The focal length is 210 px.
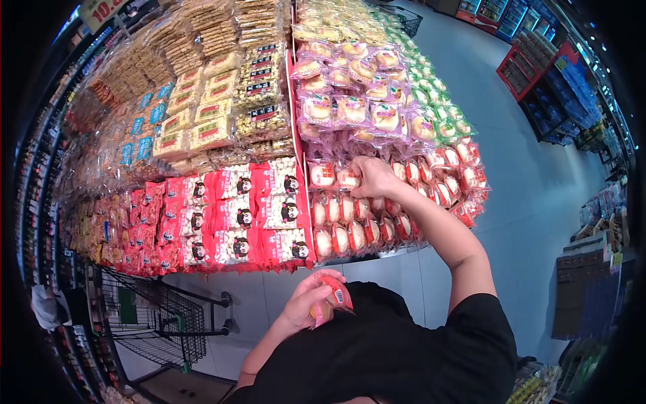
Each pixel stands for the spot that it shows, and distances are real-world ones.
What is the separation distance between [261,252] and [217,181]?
0.674 ft

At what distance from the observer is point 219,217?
42.0cm

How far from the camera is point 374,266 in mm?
1564

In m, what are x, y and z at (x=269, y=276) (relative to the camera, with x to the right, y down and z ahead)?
(-0.450, 0.578, 1.443)

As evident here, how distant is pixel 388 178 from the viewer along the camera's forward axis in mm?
419

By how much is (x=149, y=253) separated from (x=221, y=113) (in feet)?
1.382

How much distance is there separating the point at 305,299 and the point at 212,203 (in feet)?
0.969

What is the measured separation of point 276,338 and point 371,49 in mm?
693

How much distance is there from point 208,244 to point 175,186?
21.4cm

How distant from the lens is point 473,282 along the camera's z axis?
10.39 inches

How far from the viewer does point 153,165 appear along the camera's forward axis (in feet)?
1.199

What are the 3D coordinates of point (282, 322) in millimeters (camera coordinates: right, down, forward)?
(-85, 229, 331)

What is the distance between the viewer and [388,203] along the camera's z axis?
523 mm

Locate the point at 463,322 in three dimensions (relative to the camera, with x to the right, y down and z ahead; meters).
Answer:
(0.190, 0.172, 0.205)

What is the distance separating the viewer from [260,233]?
16.80 inches

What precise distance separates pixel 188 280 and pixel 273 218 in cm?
155.4

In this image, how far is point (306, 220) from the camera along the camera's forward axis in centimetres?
42.3

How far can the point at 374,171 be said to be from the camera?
427mm
